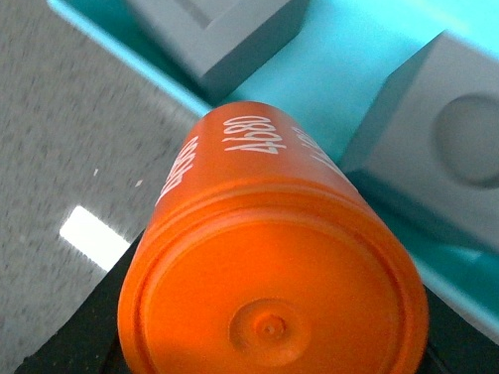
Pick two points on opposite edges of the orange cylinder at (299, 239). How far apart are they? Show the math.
Real size ≈ 3.8 cm
Edge pixels: (142, 239), (397, 239)
Apparent size = 397 - 142 = 255 px
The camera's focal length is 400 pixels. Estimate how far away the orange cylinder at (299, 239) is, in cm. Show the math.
Depth = focal length × real size / apparent size = 400 × 3.8 / 255 = 6.0 cm
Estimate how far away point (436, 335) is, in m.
0.063
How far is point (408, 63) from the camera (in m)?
0.245
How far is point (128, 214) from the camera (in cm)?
29.3
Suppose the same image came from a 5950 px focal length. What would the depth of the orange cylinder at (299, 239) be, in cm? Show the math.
Depth = focal length × real size / apparent size = 5950 × 3.8 / 255 = 88.7 cm
